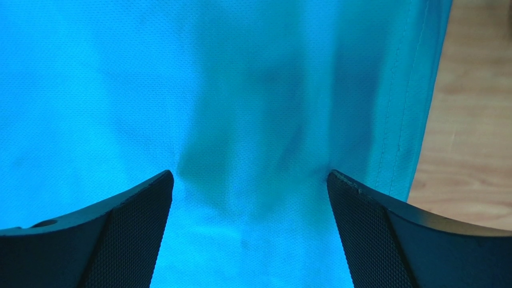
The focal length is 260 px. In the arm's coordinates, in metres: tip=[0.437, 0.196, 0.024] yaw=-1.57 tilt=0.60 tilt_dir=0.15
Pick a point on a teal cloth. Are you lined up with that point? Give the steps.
Teal cloth: at (248, 94)
Going straight down, the gripper lands at: (253, 167)
Gap right in the picture ≈ -0.002 m
Gap up in the picture ≈ 0.044 m
Picture right, in the arm's axes = (cos(yaw), sin(yaw)) = (cos(-1.57), sin(-1.57)) = (0.001, -1.000)
Picture up, in the arm's axes = (-sin(yaw), cos(yaw)) = (1.000, 0.001)
Move = gap right × picture right + gap up × picture up = -0.002 × (0.001, -1.000) + 0.044 × (1.000, 0.001) = (0.044, 0.002) m
New position = tip + move = (0.437, 0.196) + (0.044, 0.002) = (0.481, 0.198) m
Length of the move = √(0.044² + 0.002²) = 0.044 m
Lined up (within 0.02 m)? 0.044 ≥ 0.02, so no
